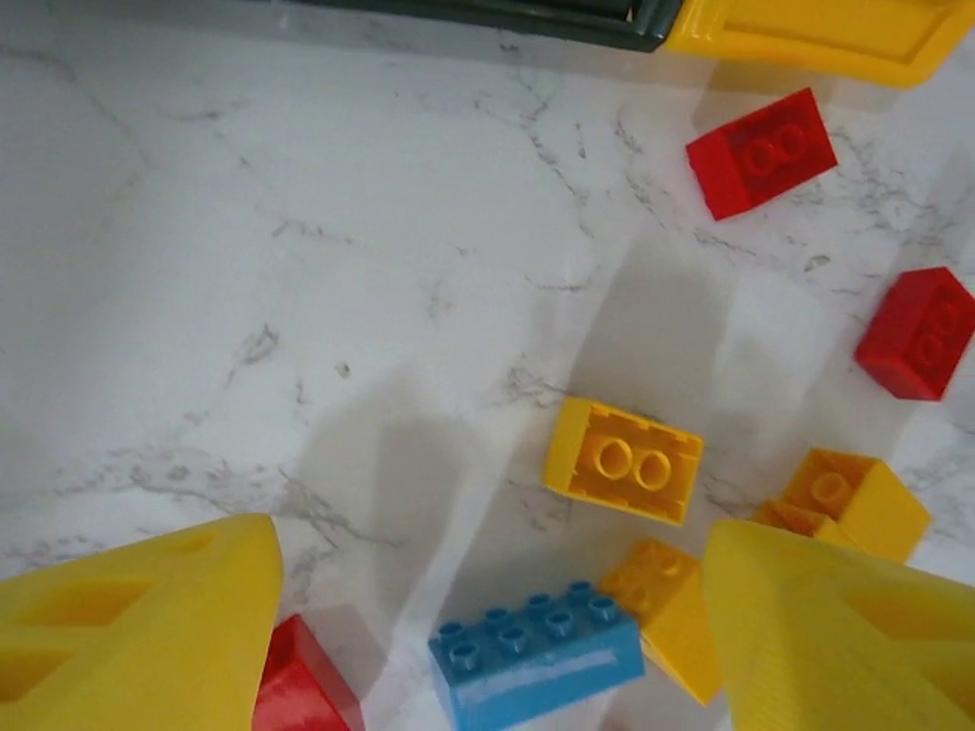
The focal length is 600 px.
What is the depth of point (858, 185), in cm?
26.1
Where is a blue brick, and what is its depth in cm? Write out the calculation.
Pixel: (537, 648)
Edge pixels: (440, 687), (637, 626)
Apparent size = sqrt((637 - 440)^2 + (687 - 626)^2) = 206 px
True size ≈ 6.4 cm
Distance from the camera = focal length * true size / apparent size = 600 * 6.4 / 206 = 18.6 cm
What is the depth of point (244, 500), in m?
0.182
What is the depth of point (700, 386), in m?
0.235
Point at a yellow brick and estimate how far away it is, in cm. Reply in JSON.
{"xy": [625, 462], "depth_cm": 20.0}
